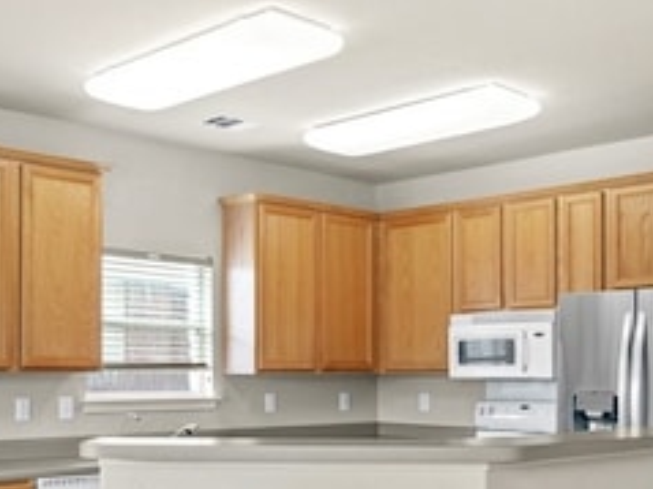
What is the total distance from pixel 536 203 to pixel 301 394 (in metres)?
1.97

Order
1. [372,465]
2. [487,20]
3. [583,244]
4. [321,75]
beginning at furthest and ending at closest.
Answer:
[583,244], [321,75], [487,20], [372,465]

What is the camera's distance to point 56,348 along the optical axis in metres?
4.97

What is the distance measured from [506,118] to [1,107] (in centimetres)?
258

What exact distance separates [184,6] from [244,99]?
1282 mm

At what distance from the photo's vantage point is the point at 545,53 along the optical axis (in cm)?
427

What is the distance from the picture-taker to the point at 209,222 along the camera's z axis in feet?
20.0

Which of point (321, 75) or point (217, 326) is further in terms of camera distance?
point (217, 326)

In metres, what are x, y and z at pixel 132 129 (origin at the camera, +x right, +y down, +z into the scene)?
(-1.10, -0.63, 5.70)

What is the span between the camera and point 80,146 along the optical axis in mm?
5569

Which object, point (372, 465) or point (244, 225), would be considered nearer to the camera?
point (372, 465)

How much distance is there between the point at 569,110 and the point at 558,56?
0.92m

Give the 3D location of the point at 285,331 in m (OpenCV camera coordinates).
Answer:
(-0.25, 0.55, 6.04)

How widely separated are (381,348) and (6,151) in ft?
9.13

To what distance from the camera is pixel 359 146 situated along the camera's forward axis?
5.30m

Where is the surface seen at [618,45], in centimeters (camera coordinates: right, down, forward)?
(120, -80, 416)

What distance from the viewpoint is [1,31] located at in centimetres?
407

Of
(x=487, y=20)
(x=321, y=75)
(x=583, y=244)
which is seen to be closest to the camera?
(x=487, y=20)

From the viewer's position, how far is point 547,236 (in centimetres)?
574

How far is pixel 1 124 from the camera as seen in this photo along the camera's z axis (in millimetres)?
5261

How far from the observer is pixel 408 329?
6.43m

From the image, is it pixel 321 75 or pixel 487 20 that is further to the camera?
pixel 321 75

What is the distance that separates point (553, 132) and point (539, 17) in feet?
6.10
